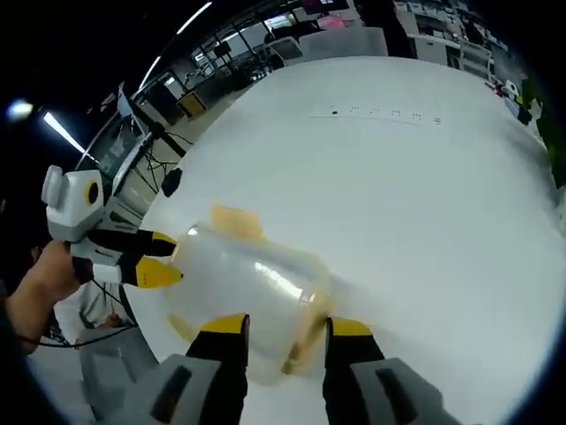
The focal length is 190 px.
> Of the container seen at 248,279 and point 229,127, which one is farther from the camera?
point 229,127
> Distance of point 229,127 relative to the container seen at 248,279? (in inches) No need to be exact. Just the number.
19
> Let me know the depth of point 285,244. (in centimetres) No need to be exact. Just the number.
23
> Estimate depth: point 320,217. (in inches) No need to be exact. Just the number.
9
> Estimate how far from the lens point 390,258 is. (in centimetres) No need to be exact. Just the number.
17
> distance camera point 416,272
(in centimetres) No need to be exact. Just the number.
15
